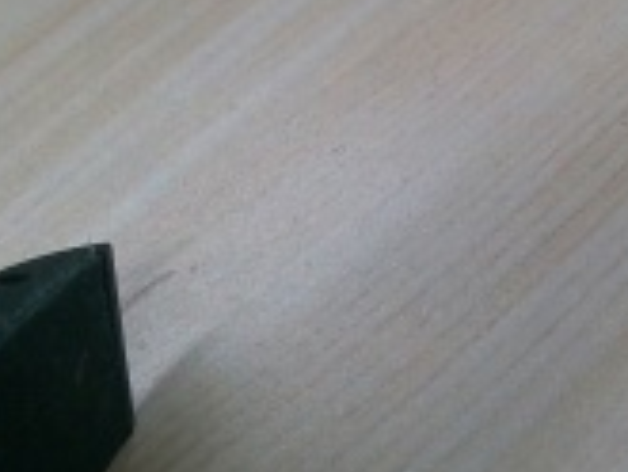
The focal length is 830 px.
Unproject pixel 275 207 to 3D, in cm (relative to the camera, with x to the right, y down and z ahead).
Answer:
(-0.5, -0.4, 11.3)

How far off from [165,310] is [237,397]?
0.050ft

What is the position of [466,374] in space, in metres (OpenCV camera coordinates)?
(0.019, 0.017, 0.099)

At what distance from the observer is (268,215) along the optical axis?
0.371 feet

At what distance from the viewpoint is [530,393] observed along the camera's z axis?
97 mm

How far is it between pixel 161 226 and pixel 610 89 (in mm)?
65

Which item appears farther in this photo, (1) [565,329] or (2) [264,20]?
(2) [264,20]

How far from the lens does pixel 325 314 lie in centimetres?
10.5

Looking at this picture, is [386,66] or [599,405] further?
[386,66]

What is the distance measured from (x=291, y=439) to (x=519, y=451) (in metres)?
0.027

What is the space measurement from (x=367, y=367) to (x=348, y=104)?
0.128 feet

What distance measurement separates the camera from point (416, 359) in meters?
0.101

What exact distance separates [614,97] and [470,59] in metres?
0.022

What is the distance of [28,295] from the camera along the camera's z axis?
7.7 centimetres

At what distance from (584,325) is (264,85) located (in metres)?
0.057

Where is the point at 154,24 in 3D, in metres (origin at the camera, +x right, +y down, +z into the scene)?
(-0.024, -0.032, 0.131)

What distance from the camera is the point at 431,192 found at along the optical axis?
0.111m

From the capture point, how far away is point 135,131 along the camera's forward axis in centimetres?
12.2

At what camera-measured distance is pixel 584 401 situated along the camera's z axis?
0.312ft

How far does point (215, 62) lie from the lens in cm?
12.6
